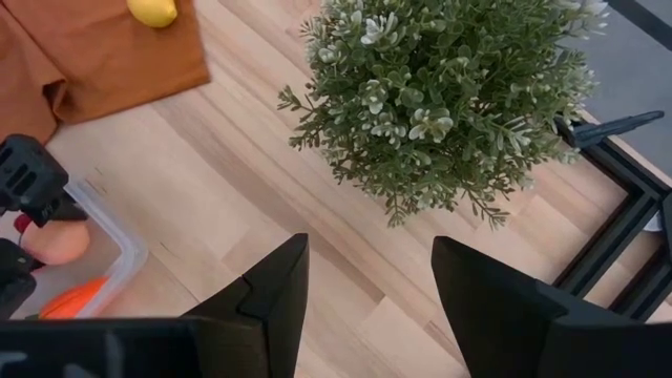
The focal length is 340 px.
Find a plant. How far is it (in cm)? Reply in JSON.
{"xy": [448, 78], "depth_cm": 16.9}
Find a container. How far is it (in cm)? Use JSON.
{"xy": [95, 264], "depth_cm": 36.6}
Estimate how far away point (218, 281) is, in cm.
36.1
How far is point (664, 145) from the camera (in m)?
1.194
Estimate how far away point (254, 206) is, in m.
0.368
